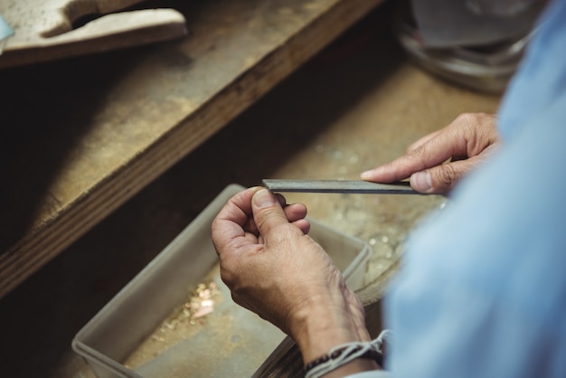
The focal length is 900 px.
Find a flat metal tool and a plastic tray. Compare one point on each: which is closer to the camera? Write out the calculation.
Flat metal tool: at (339, 186), depth ≈ 75.7 cm
Plastic tray: at (211, 331), depth ≈ 91.1 cm
Comparison: 75.7 < 91.1
Closer: flat metal tool
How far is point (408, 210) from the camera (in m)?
1.04
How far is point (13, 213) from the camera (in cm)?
81.5
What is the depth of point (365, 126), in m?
1.15
